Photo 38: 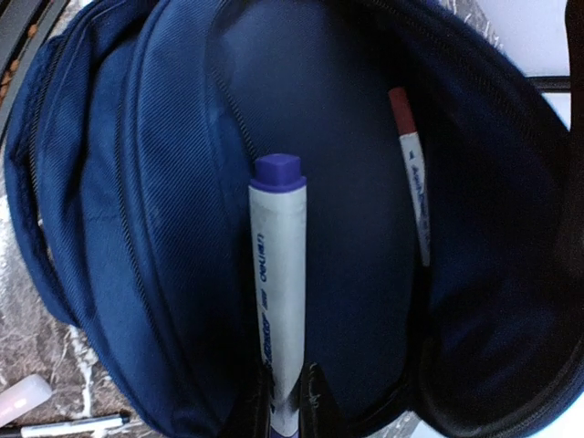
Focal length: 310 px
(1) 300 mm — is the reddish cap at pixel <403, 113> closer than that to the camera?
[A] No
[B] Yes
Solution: [B] Yes
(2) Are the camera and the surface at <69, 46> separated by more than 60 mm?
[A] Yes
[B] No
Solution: [A] Yes
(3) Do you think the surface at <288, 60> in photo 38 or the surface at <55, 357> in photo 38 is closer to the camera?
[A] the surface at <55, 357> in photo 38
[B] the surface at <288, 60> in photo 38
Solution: [B] the surface at <288, 60> in photo 38
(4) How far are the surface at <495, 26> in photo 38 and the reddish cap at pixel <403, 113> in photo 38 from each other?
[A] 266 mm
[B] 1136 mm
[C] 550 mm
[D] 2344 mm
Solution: [C] 550 mm
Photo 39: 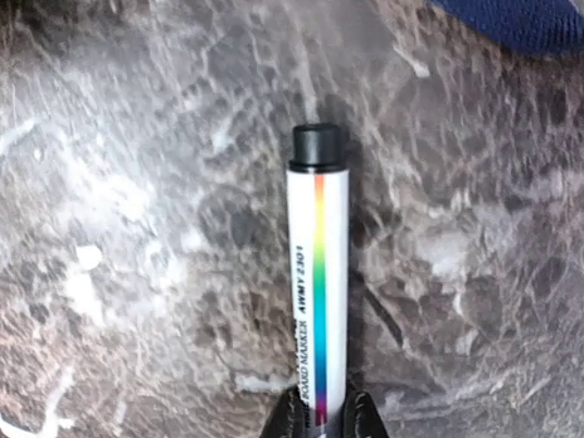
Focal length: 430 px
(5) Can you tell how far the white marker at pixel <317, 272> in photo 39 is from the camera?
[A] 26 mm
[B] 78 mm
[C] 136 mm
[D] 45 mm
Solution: [B] 78 mm
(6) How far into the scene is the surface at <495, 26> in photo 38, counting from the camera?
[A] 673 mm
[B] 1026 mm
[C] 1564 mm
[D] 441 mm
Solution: [D] 441 mm
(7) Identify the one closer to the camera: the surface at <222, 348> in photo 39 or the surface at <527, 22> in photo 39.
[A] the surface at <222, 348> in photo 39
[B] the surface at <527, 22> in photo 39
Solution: [B] the surface at <527, 22> in photo 39
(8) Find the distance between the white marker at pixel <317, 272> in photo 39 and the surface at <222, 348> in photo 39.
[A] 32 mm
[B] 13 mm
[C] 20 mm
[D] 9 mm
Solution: [A] 32 mm
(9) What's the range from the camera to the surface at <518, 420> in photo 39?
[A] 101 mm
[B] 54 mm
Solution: [A] 101 mm
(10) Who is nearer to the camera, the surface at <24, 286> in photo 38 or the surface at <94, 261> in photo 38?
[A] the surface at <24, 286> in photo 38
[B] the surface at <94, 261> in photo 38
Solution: [B] the surface at <94, 261> in photo 38
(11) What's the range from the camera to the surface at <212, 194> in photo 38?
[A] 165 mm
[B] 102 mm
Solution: [B] 102 mm
